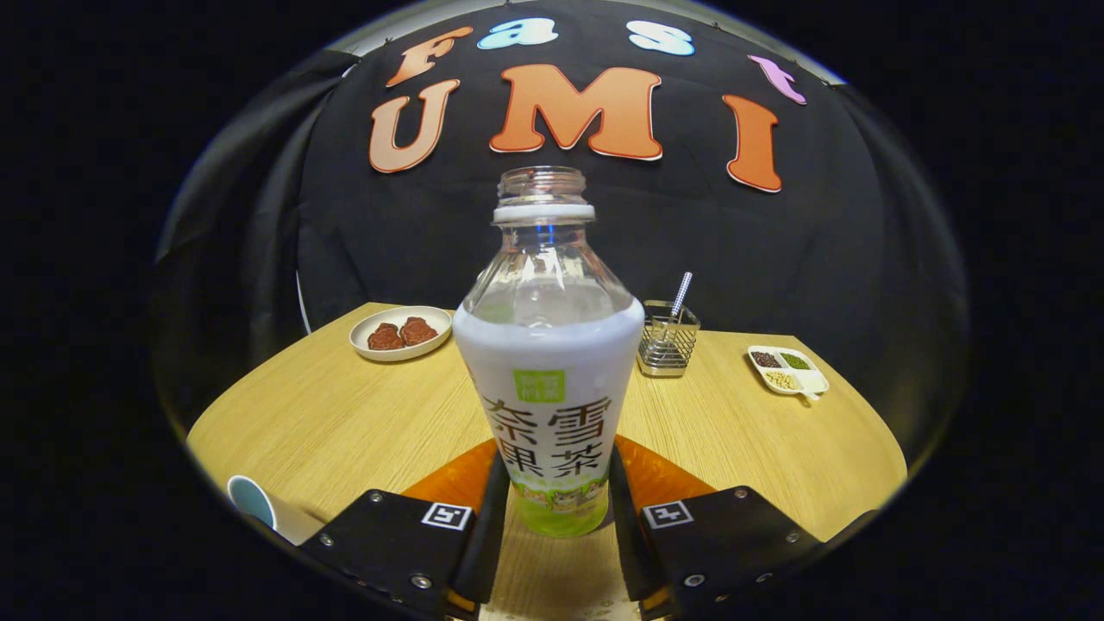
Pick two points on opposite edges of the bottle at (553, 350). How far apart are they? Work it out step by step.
Real size ≈ 5.4 cm
Edges: (454, 331), (632, 366)
Size in the image = √((632 - 454)² + (366 - 331)²) = 181 px
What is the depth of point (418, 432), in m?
0.274
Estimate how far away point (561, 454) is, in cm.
9.0
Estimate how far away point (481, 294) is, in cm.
8.0
